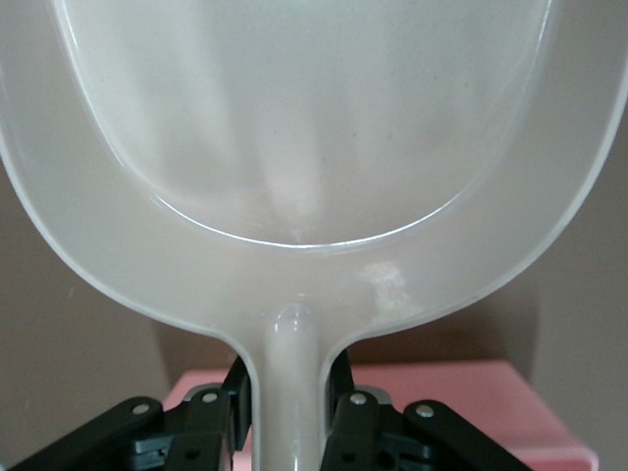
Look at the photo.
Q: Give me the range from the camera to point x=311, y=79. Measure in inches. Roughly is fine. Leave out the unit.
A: 6
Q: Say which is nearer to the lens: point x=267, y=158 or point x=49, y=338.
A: point x=267, y=158
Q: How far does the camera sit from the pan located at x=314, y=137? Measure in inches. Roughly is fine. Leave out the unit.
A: 7
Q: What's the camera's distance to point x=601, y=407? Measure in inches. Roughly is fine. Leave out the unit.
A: 14
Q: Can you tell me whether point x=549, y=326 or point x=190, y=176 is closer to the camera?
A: point x=190, y=176
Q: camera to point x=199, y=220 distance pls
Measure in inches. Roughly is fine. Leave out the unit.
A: 7
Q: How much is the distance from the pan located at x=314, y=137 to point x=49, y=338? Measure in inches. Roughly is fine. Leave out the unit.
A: 13
